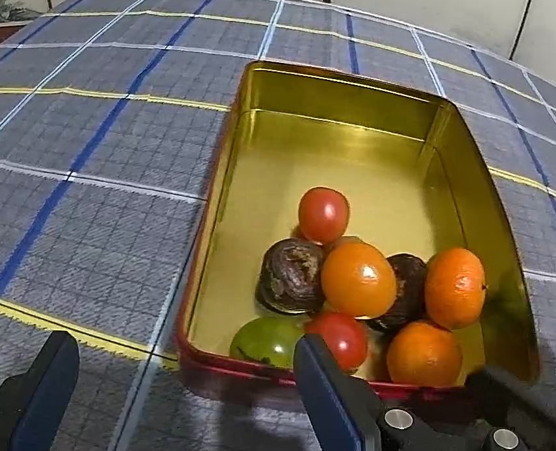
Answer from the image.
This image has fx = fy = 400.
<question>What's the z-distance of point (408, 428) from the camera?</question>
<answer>About 0.075 m.</answer>
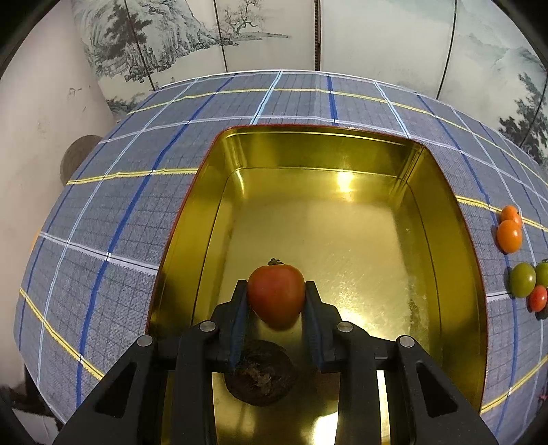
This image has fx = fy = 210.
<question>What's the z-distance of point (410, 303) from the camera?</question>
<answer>About 0.119 m.</answer>
